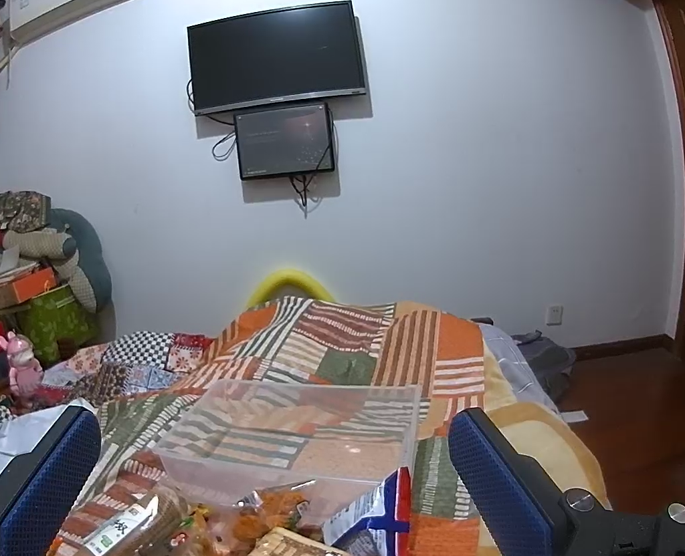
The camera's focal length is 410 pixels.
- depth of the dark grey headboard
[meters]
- This image doesn't seem to have a dark grey headboard in it.
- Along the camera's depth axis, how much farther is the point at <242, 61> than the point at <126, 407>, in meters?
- Around 0.94 metres deeper.
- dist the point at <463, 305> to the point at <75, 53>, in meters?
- Estimated: 2.29 metres.
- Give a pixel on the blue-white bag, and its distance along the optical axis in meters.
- <375, 526>, 0.26 metres
